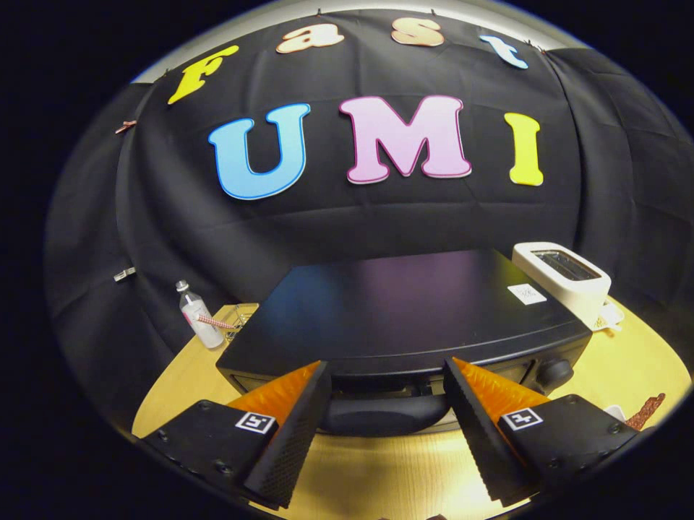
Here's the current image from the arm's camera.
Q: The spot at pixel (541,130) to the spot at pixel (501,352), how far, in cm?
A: 94
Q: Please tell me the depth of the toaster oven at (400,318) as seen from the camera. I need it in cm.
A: 20
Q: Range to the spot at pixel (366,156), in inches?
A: 24
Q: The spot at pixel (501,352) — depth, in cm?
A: 13
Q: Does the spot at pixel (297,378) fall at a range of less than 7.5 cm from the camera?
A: No
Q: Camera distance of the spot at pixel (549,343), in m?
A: 0.12
